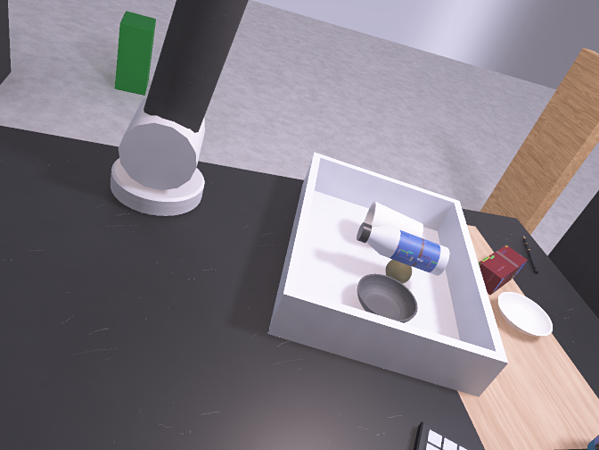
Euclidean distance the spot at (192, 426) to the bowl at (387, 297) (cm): 36.1
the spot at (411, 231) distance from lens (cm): 82.7
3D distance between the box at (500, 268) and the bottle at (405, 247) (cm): 23.3
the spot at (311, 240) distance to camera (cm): 81.6
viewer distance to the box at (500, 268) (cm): 85.2
